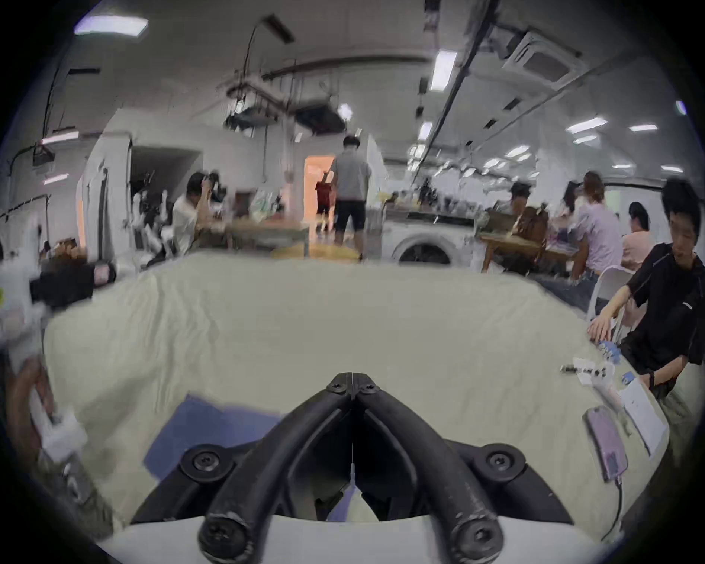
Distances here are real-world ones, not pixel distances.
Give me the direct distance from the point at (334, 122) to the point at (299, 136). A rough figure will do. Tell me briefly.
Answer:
About 146 cm.
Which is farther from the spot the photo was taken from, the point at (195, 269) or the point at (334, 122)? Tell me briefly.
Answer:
The farther one is the point at (334, 122).
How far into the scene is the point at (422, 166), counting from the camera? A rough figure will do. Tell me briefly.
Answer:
Estimated at 659 cm.
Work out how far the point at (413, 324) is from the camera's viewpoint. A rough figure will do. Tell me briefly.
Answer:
I'd say 48 cm.
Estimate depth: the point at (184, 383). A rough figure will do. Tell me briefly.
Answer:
The point at (184, 383) sits about 25 cm away.
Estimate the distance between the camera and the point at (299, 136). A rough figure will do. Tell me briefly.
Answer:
Its depth is about 545 cm.
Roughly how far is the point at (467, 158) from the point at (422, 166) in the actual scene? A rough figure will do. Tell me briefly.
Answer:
About 185 cm.
